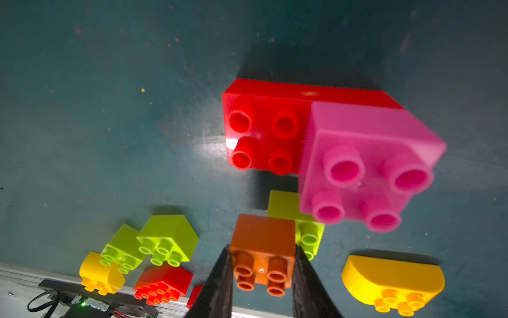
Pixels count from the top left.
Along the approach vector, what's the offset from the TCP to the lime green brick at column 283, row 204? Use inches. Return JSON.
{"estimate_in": 0.7}

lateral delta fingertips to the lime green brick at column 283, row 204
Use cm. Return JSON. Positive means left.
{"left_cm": -1.5}

